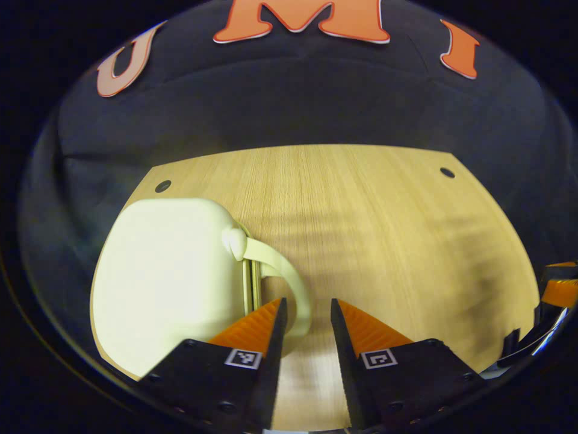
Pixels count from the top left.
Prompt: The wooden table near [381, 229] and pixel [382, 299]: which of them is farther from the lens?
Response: the wooden table near [381, 229]

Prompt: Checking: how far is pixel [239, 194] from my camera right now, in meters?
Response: about 0.426 meters

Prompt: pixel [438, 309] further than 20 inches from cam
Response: no

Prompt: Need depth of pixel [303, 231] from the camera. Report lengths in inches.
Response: about 12.6 inches

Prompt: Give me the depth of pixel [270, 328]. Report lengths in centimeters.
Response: about 9.6 centimeters

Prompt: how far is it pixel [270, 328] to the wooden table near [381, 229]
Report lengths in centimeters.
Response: about 25.7 centimeters

